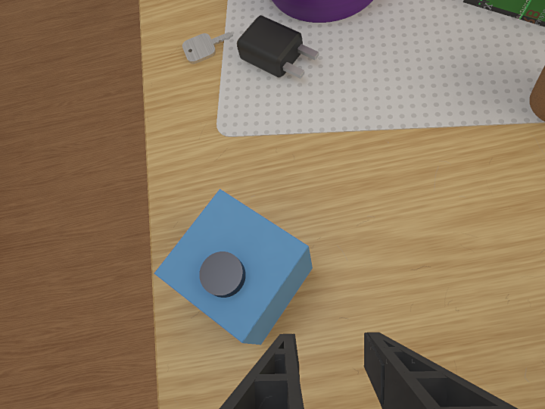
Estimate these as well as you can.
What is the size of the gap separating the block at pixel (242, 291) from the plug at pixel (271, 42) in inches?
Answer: 5.1
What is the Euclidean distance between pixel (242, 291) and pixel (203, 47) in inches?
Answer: 9.8
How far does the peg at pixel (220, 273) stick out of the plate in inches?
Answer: 0.4
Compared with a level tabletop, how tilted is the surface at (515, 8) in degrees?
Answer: 90
